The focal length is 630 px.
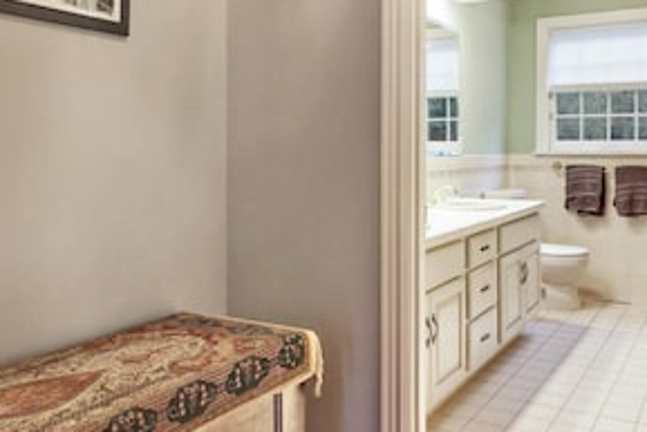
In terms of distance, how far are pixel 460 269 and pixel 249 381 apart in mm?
1372

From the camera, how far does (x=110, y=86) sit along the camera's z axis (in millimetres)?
1890

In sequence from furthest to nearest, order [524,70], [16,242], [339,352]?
[524,70] > [339,352] > [16,242]

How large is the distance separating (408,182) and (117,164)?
2.84ft

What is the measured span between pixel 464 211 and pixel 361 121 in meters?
1.64

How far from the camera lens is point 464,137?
445 cm

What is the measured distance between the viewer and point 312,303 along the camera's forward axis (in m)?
2.13

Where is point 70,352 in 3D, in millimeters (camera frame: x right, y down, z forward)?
(-649, 348, 1761)

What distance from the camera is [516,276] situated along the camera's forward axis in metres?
3.54

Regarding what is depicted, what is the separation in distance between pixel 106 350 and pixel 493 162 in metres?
3.80

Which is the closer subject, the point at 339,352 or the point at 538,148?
the point at 339,352

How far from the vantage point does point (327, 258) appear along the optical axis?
6.83ft

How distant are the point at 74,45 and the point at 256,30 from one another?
1.99 ft

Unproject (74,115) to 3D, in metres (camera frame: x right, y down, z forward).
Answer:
(-0.68, -0.28, 1.80)

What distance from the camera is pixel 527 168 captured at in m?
5.18

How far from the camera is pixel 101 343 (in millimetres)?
1832

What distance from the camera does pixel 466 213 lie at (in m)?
3.29

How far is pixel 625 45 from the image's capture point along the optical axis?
15.6 feet

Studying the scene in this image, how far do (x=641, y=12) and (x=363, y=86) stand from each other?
3.74 m

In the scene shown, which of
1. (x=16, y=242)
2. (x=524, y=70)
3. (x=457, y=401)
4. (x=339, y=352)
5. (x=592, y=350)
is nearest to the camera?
(x=16, y=242)

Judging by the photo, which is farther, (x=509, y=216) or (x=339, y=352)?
(x=509, y=216)

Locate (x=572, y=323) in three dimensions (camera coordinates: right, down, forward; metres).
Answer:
(1.71, 0.72, 4.25)

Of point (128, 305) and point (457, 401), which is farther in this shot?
point (457, 401)
